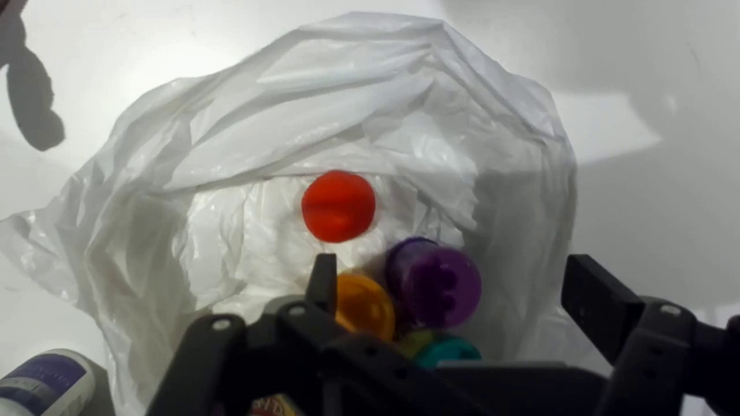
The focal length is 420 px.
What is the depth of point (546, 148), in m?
0.234
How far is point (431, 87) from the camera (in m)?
0.239
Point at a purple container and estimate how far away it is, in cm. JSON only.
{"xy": [432, 276], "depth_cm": 23.5}
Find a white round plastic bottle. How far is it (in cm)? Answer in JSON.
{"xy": [47, 389], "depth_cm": 24.0}
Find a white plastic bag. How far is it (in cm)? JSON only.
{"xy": [168, 240], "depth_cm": 26.5}
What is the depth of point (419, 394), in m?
0.077
